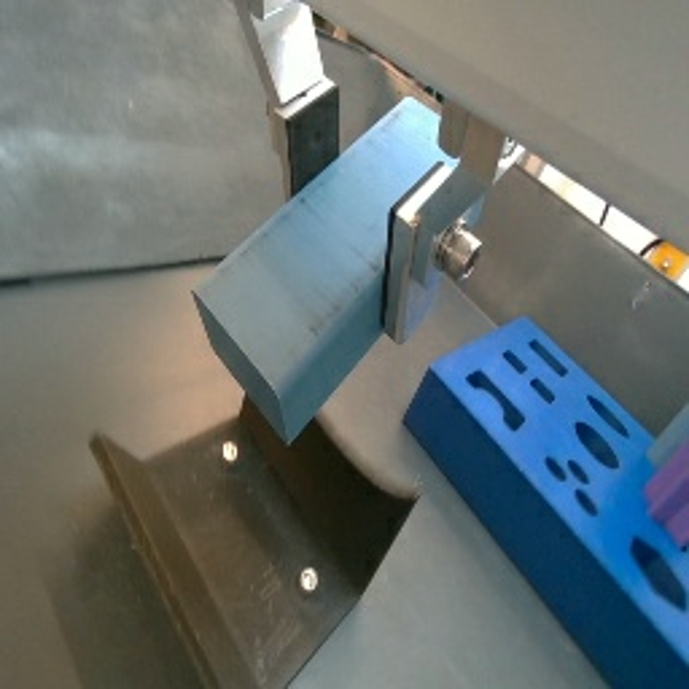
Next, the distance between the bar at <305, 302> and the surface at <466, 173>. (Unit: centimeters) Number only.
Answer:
5
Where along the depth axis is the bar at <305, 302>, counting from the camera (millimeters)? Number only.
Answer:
115
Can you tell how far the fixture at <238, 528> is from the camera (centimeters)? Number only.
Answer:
24
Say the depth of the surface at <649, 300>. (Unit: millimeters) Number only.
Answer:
496
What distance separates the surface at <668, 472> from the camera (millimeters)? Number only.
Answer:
339
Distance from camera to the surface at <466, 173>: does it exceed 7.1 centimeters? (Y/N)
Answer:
Y
